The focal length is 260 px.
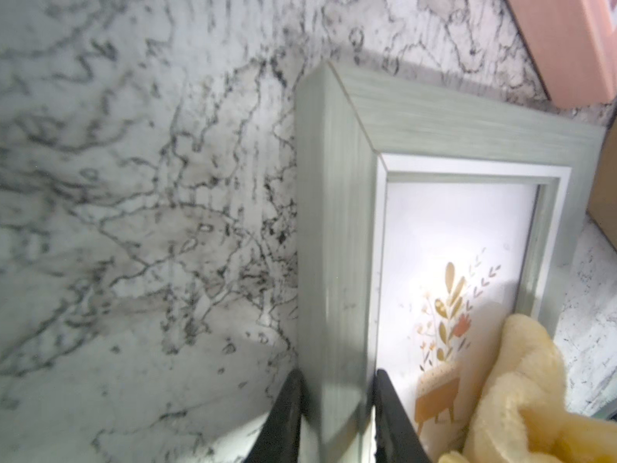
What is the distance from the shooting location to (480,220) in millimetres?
99

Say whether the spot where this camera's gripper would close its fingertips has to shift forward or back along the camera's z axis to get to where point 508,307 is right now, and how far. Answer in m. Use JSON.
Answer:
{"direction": "forward", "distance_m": 0.027}

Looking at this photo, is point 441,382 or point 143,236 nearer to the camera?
point 143,236

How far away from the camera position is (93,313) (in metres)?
0.067

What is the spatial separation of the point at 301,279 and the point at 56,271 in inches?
2.23

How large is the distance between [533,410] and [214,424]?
0.122 metres

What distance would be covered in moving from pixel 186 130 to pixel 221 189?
0.049ft

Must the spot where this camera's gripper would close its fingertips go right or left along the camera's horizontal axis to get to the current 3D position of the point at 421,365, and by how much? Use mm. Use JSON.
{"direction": "right", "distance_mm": 37}

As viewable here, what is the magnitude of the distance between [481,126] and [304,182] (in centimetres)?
5.7

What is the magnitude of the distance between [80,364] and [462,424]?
153 millimetres

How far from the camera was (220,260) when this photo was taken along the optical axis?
0.075m

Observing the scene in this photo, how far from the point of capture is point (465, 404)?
0.118 metres

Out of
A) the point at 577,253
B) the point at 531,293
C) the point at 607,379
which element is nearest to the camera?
the point at 531,293

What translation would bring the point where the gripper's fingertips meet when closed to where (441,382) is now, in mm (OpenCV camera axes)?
(50, 9, 12)

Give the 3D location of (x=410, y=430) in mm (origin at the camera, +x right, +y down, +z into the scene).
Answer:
(24, 44, 59)

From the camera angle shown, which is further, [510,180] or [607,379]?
[607,379]

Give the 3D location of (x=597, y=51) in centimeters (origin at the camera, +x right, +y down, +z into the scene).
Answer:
(10.9, -6.4, 9.0)

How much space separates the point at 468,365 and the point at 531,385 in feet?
0.077

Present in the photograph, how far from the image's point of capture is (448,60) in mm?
88

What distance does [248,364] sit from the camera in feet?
0.278

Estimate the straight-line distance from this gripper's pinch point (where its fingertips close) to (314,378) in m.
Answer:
0.026

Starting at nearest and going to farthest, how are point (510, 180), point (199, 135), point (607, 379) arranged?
point (199, 135) → point (510, 180) → point (607, 379)

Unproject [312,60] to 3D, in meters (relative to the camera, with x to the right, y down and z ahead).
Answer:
(0.001, -0.044, 0.072)

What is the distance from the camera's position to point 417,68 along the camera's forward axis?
0.084 metres

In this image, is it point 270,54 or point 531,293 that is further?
point 531,293

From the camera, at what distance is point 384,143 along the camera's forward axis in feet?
0.213

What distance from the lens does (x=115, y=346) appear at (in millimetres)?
70
